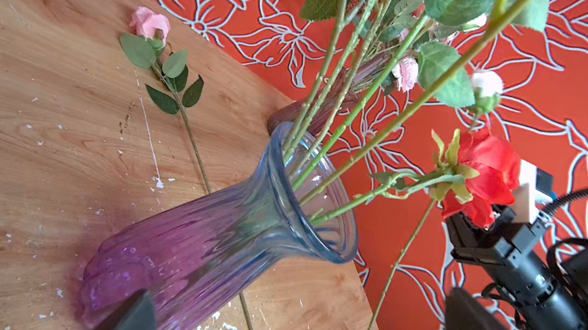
- To give the red rose located at column 488, row 154 more sideways clearance from the vase located at column 194, row 253, which way should the red rose located at column 488, row 154 be slid in the image, left or right?
- Right
- If the arm slides the vase located at column 194, row 253 to the right in the image, does that move it toward or away from the red rose located at column 488, row 154?
- Toward
- A curtain is raised over the photo from its bottom edge. Which of the red rose located at column 488, row 154 or the vase located at column 194, row 253 gets covered first?
- The vase
